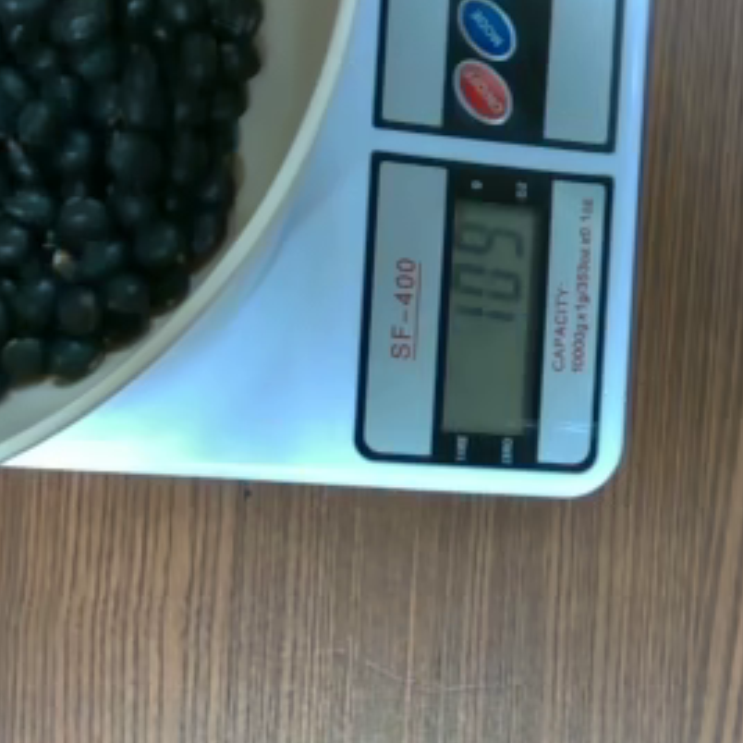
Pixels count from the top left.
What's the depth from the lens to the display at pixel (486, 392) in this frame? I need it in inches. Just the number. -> 8.0
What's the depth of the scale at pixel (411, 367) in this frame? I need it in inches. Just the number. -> 7.9
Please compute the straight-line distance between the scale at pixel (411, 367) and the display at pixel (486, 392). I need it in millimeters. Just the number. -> 18
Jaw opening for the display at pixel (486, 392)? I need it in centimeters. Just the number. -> 1.9
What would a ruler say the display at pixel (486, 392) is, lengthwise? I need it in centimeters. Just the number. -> 5.1
